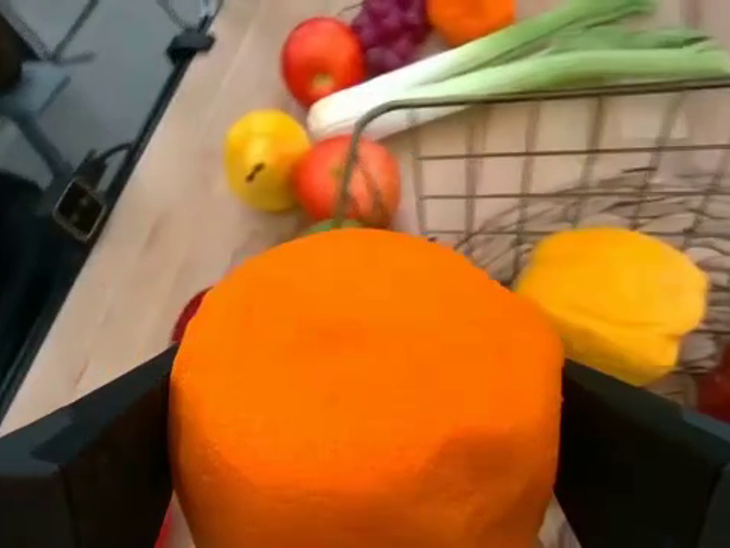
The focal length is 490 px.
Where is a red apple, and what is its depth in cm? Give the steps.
Pixel: (323, 61)
Edges: (283, 75), (357, 39)
Apparent size = √((357 - 283)² + (75 - 39)²) = 82 px
Actual size ≈ 6.8 cm
Distance from the camera = focal length × actual size / apparent size = 490 × 6.8 / 82 = 40.6 cm
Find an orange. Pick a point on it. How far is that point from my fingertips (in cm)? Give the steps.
Where the fingertips would meet: pixel (361, 360), depth ≈ 10.9 cm
Orange: pixel (367, 382), depth ≈ 7.3 cm
Forward = object depth - fingertip depth = 7.3 - 10.9 = -3.6 cm
Right of the fingertips ≈ -0.3 cm
Down from the fingertips ≈ -0.3 cm
Total distance = √(forward² + right² + down²) = √((-3.6)² + (-0.3)² + (-0.3)²) = 3.6 cm
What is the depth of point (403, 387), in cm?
7.2
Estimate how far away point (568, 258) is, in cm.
24.3
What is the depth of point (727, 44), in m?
0.366
